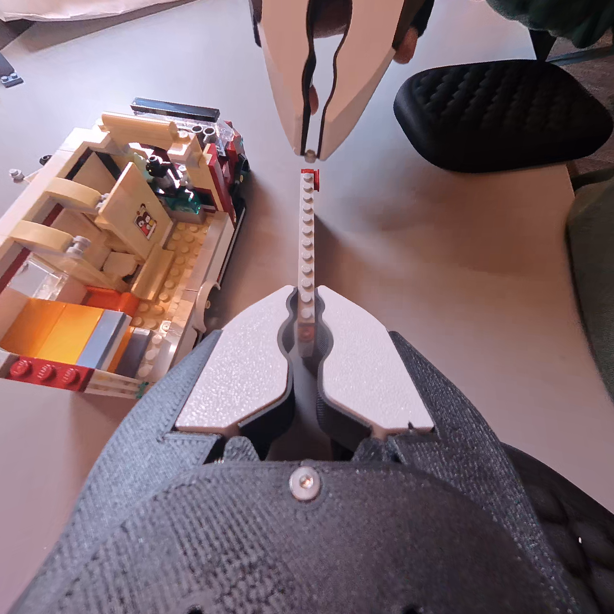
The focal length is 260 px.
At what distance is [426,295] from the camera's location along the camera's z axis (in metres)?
0.171

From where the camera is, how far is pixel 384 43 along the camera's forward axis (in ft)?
0.387

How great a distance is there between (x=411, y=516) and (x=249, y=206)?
0.199 m

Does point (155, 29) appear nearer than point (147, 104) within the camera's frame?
No

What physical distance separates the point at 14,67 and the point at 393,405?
45.3 cm

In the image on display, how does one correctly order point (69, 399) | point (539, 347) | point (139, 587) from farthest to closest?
point (539, 347)
point (69, 399)
point (139, 587)

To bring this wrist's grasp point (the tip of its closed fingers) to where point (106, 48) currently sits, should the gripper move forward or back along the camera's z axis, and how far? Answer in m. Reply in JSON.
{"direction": "forward", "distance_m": 0.132}

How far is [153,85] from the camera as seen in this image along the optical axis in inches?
9.95

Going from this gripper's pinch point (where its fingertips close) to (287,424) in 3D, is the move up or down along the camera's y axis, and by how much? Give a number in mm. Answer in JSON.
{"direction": "down", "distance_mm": 44}

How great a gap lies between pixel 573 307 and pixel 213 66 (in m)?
0.386

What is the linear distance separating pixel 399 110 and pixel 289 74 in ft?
0.524

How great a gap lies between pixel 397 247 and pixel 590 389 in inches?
5.46

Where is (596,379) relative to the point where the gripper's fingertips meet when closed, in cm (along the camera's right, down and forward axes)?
(17.1, 5.1, 0.7)

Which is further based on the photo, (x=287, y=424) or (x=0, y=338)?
(x=0, y=338)

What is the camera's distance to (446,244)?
18.8cm

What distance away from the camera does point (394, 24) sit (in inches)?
4.51

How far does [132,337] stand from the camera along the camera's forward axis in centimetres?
12.6

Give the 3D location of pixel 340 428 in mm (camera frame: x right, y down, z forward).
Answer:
(9, 33, 71)

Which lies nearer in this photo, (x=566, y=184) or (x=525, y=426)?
(x=525, y=426)

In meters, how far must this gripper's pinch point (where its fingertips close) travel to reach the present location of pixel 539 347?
0.148

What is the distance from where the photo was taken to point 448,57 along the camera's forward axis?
29.0cm

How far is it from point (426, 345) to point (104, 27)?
1.564 ft

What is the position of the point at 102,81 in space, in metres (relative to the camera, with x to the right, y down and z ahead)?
(-0.201, -0.222, 0.253)

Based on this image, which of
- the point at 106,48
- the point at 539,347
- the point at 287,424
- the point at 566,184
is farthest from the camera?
the point at 106,48

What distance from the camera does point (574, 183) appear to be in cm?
22.2

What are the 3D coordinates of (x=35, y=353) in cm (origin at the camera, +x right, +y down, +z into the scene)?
(-10.5, 1.8, 9.9)

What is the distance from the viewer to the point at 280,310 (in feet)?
0.349
